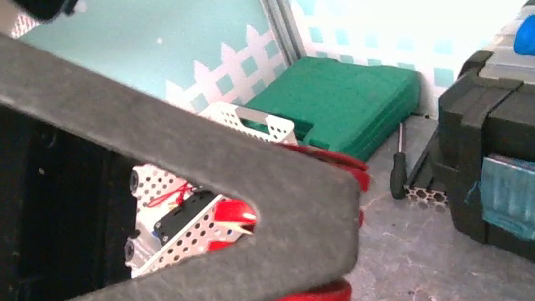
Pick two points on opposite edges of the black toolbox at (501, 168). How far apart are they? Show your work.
Physical size ~ 19.1 cm
Endpoints: (501, 36), (501, 247)
Apparent size = 247 - 36 = 211 px
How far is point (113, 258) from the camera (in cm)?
10.2
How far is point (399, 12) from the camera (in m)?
0.522
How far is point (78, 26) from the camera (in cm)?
53.5
